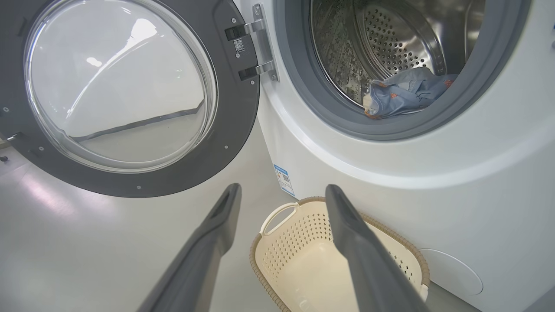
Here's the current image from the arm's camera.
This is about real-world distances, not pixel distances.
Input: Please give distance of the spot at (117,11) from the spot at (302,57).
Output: roughly 31.4cm
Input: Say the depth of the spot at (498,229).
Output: roughly 26.1cm
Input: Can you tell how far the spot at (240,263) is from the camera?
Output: roughly 58.7cm
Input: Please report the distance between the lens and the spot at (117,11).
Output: roughly 29.4cm
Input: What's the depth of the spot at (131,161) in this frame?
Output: roughly 42.8cm
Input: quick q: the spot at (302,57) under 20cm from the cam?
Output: no
